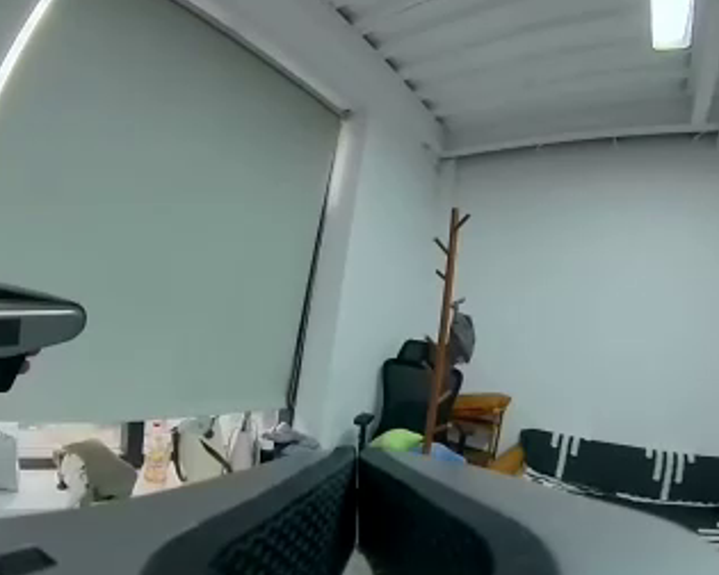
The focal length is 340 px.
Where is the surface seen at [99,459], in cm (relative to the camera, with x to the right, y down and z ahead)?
(-106.8, 71.1, 112.9)

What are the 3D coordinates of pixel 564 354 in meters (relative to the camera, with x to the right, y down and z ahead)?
(1.531, 0.502, 2.334)

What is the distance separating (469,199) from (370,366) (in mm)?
1737

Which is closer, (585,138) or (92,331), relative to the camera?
(92,331)

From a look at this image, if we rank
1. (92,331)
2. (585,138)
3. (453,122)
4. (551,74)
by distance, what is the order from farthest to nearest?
(453,122), (585,138), (551,74), (92,331)

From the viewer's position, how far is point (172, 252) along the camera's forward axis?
1.614 metres

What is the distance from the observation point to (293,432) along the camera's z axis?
81.03 inches

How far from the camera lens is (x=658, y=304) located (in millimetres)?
1985

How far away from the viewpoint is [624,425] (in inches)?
78.32

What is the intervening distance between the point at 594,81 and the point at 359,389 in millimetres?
2792

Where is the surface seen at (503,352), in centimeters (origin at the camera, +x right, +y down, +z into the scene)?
(114.7, 51.9, 261.4)

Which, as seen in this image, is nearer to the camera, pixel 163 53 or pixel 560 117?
pixel 163 53

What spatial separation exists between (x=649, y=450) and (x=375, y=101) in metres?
3.160

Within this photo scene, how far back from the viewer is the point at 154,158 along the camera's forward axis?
149.3cm

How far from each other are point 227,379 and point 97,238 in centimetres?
103.8

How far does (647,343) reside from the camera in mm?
1996

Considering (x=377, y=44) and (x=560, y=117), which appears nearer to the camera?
(x=377, y=44)

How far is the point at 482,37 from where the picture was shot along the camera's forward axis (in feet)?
6.216

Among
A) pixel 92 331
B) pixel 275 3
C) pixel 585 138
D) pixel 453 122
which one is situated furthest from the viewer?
pixel 453 122

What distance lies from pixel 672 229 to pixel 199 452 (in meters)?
3.296

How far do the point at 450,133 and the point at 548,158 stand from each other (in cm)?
92.0

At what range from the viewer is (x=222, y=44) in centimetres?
168.7

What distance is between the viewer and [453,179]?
3118mm
